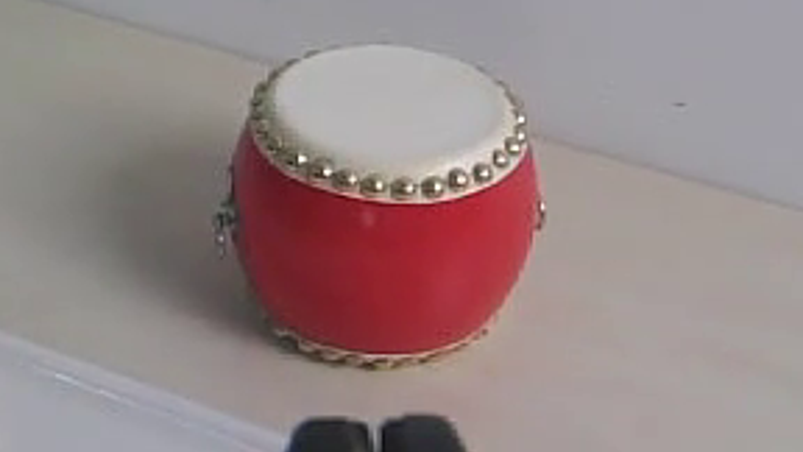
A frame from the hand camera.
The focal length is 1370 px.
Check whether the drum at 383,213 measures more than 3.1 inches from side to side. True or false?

True.

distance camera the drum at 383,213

That's 53.6 centimeters.

